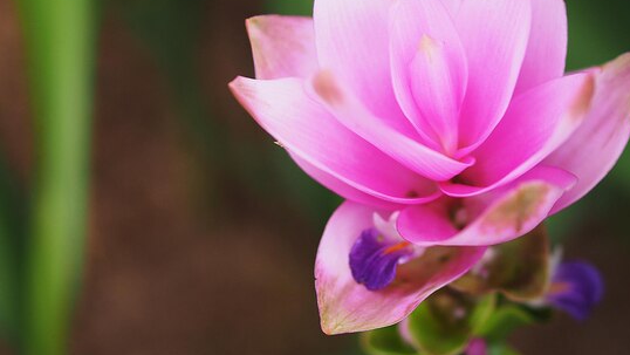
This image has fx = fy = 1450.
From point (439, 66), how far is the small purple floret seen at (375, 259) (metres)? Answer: 0.041
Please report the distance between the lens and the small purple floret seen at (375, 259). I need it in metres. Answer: 0.292
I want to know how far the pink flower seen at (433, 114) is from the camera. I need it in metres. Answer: 0.297
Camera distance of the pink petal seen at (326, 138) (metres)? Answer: 0.294
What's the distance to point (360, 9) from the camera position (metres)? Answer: 0.300
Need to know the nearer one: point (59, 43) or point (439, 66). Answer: point (439, 66)
